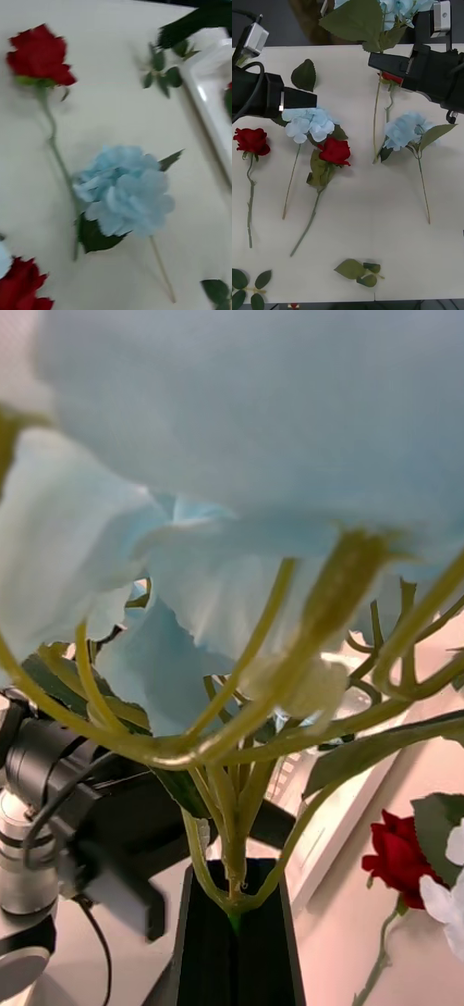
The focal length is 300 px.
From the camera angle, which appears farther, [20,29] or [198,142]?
[198,142]

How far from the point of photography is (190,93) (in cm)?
73.1

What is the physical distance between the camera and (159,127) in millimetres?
607

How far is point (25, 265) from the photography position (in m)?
0.294

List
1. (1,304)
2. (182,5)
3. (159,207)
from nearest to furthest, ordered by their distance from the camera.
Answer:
(1,304)
(159,207)
(182,5)

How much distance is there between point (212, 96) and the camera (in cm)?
78.7

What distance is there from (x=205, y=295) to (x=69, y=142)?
375 millimetres

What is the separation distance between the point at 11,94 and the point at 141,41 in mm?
353

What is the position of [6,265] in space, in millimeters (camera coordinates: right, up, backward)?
(-94, -95, -251)

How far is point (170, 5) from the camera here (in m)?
0.806

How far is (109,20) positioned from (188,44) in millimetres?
242

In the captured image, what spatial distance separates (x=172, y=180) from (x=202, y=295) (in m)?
0.224

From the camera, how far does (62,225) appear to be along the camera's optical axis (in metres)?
0.395

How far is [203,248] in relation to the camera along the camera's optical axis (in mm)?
571

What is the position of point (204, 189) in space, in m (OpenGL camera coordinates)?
(0.193, -0.075, -0.639)

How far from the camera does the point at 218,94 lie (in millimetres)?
812

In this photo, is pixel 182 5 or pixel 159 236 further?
pixel 182 5

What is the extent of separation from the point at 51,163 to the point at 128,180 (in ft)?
0.391

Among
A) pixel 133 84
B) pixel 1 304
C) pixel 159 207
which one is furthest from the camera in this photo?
pixel 133 84

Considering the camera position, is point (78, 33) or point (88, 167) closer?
point (88, 167)

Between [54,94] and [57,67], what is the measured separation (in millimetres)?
60

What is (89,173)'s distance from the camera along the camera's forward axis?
0.413 m

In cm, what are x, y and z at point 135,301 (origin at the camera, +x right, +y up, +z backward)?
(2.8, -21.9, -42.4)
